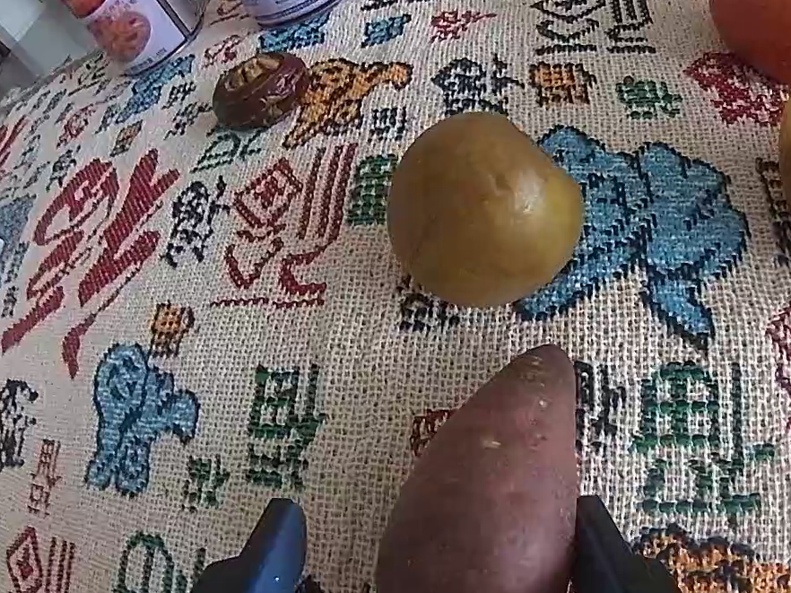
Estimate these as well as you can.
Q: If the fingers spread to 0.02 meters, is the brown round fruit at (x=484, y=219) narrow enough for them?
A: No.
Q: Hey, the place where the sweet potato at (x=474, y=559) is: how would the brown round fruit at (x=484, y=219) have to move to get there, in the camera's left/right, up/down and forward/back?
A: 0.004 meters to the left / 0.064 meters down / 0.026 meters back.
